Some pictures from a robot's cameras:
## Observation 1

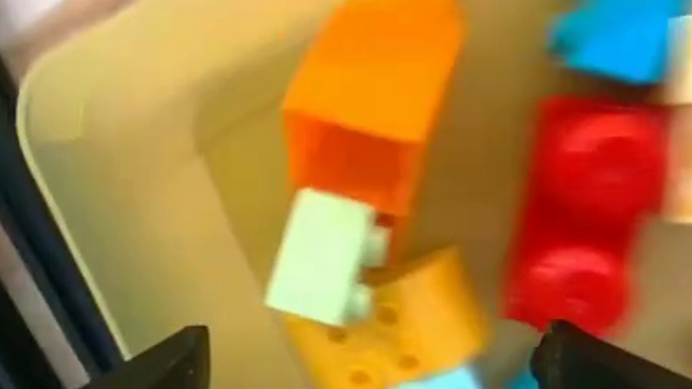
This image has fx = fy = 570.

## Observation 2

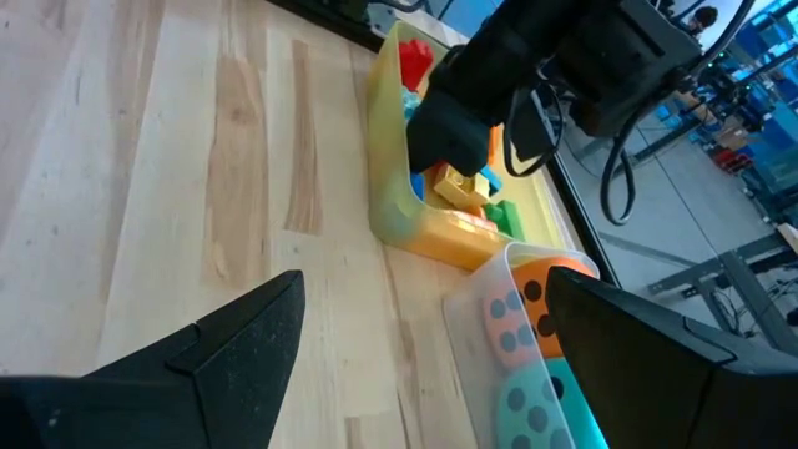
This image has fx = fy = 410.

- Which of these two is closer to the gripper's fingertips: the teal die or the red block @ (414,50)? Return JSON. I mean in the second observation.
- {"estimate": "teal die"}
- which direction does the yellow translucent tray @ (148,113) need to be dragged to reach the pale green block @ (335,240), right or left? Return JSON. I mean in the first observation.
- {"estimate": "right"}
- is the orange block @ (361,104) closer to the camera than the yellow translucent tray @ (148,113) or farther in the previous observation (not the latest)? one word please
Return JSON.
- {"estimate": "closer"}
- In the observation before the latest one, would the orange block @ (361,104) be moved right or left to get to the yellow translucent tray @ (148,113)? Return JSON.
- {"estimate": "left"}
